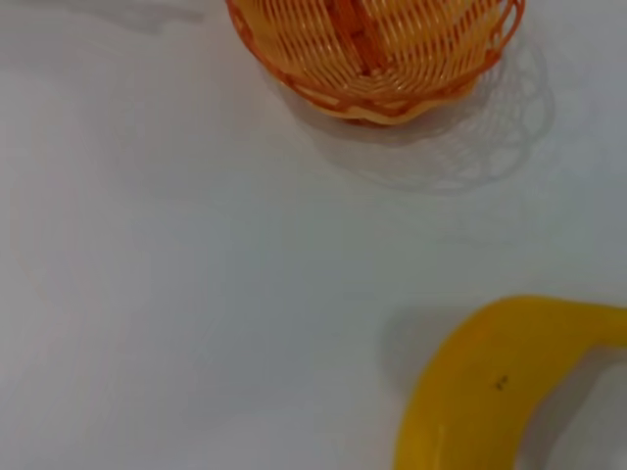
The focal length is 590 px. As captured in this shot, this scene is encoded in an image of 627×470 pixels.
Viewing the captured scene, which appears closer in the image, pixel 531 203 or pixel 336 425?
pixel 336 425

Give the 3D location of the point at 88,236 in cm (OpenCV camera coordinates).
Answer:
(-9.7, 0.0, 25.0)

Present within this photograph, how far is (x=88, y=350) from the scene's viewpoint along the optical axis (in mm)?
227

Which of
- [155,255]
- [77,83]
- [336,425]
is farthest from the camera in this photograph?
[77,83]

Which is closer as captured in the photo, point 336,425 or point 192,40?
point 336,425

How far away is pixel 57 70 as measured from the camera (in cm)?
29.4

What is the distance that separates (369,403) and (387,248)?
63 mm

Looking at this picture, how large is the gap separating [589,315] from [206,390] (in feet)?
0.454

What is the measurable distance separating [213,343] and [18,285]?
8.5 cm

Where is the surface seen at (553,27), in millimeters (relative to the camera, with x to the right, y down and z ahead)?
(114, -102, 294)

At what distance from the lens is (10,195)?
0.857ft

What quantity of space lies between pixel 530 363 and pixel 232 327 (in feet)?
0.354

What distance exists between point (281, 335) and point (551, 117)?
6.11 inches

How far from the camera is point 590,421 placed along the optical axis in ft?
0.683

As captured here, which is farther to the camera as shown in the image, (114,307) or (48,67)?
(48,67)

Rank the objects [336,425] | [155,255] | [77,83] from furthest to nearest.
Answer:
[77,83] → [155,255] → [336,425]

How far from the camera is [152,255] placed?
24.4cm

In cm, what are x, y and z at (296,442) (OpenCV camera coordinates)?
(-0.8, 7.2, 20.8)

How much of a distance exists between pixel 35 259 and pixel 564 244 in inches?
8.46

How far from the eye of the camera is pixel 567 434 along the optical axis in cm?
20.7

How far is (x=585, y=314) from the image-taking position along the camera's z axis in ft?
0.683

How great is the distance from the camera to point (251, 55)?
29.4cm

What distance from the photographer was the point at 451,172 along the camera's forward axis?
0.257 metres
